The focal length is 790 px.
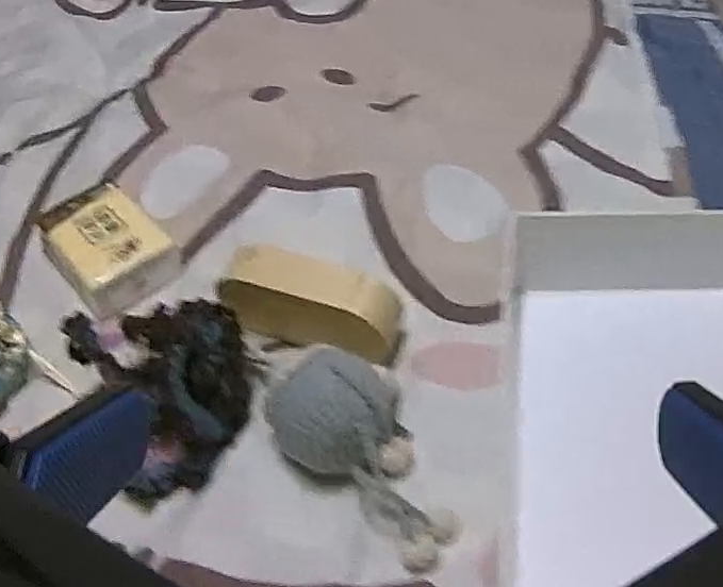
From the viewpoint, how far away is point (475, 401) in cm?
35.1

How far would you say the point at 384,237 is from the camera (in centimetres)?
42.4

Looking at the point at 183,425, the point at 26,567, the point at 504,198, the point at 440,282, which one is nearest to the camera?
the point at 26,567

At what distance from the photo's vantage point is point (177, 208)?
44.7cm

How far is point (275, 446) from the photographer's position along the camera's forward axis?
1.136 ft

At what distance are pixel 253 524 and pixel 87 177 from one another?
0.25 m

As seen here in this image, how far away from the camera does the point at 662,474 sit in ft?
1.02

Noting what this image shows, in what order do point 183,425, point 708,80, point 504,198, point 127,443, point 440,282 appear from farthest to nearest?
point 708,80
point 504,198
point 440,282
point 183,425
point 127,443

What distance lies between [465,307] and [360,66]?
224 mm

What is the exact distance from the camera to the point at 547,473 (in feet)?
1.04

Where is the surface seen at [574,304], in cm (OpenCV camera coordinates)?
(10.3, 0.7, 37.6)

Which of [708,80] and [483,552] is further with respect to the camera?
[708,80]

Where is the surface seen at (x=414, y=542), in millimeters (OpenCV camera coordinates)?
(20, 101, 308)

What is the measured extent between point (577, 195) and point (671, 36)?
0.20 metres

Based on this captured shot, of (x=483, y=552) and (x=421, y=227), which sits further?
(x=421, y=227)

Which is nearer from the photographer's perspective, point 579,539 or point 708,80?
point 579,539

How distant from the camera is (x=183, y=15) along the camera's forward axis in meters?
0.59

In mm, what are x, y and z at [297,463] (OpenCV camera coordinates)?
(-28, 74, 339)

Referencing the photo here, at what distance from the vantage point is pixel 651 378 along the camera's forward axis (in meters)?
0.34

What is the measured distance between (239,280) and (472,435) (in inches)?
5.05

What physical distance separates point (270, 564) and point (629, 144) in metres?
0.31

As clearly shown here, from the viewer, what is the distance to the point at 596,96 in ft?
1.56

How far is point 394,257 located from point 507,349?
10.3 cm
